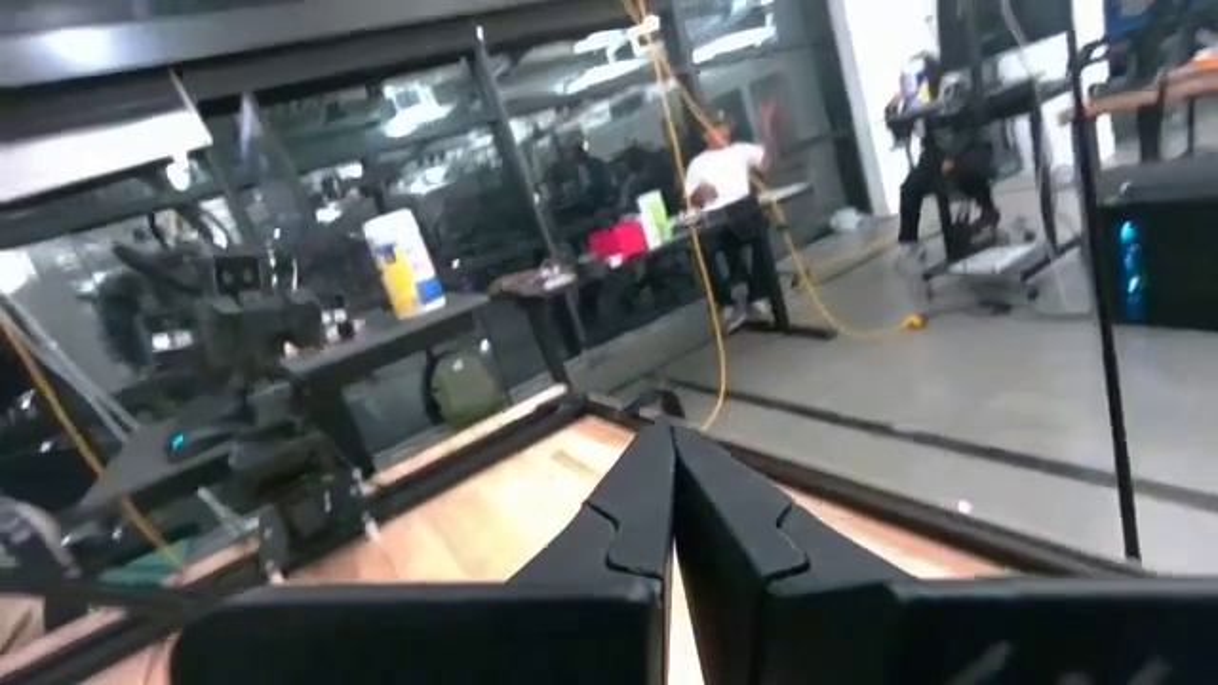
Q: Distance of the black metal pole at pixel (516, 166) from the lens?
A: 405.0 centimetres
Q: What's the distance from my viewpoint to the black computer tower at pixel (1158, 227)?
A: 237.8 centimetres
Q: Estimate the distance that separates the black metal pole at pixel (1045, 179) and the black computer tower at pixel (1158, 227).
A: 129.5 centimetres
